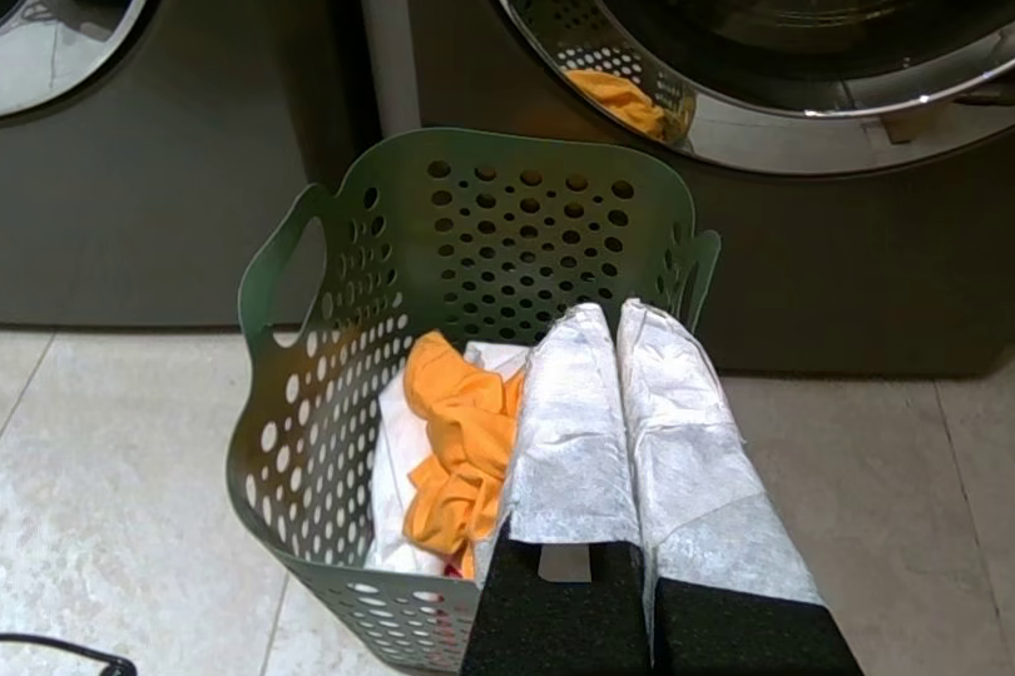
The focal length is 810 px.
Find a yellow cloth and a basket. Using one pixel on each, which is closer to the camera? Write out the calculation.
Yellow cloth: at (458, 393), depth ≈ 69.4 cm
Basket: at (579, 36), depth ≈ 58.3 cm
Comparison: 58.3 < 69.4
Answer: basket
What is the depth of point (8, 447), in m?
0.819
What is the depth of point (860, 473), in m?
0.829
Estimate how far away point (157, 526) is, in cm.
77.2
